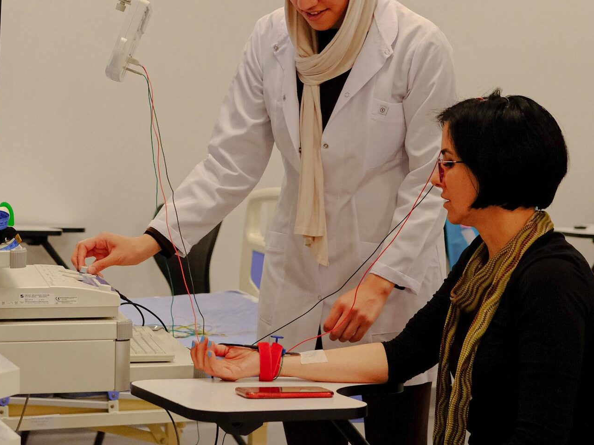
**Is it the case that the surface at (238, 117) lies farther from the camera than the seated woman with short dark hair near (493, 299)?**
Yes.

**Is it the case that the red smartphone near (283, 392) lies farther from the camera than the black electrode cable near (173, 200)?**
No.

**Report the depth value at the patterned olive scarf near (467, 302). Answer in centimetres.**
211.5 cm.

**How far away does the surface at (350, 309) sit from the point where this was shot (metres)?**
2.251 m.

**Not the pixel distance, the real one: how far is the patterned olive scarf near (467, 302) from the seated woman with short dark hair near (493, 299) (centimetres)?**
7.8 cm.

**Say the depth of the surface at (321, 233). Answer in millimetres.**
2372 mm.

